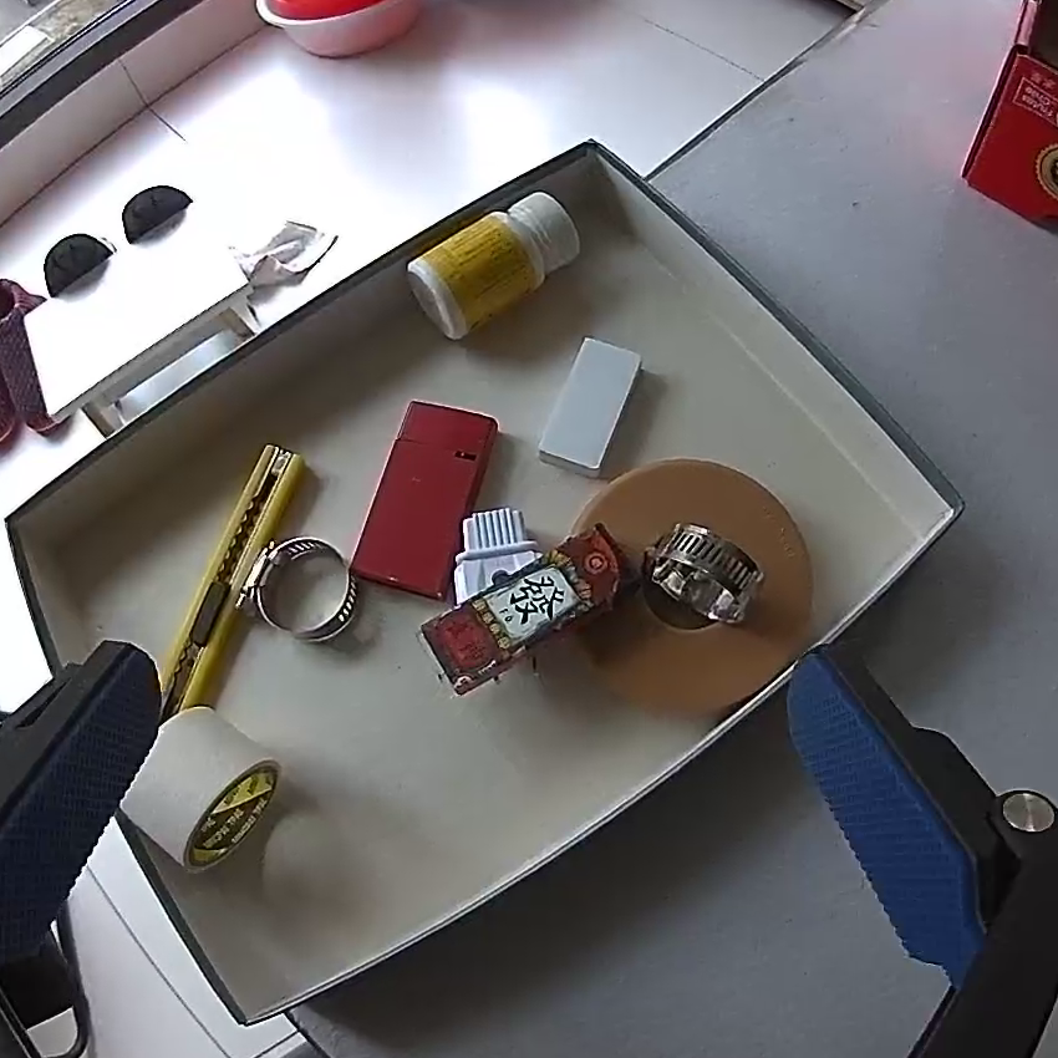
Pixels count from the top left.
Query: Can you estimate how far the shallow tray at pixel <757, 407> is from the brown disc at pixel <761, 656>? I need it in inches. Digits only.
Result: 3.9
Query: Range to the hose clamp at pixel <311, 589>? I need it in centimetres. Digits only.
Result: 26.6
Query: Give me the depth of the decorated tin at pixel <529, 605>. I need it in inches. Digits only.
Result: 8.8
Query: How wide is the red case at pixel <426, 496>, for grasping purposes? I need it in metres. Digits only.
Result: 0.034
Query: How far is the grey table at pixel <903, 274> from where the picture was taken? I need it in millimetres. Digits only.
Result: 299
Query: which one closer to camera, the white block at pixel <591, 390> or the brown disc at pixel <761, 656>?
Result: brown disc
